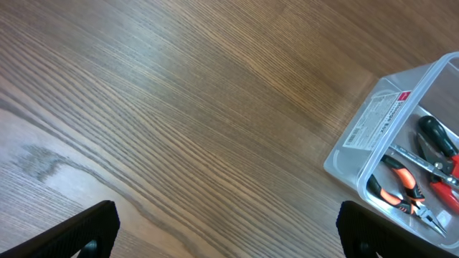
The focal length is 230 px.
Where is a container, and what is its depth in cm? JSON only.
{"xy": [413, 93], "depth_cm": 23.4}
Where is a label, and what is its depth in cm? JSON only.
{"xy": [386, 104], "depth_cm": 27.3}
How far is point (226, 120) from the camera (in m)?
0.313
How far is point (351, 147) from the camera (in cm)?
28.2
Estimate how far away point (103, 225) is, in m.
0.085
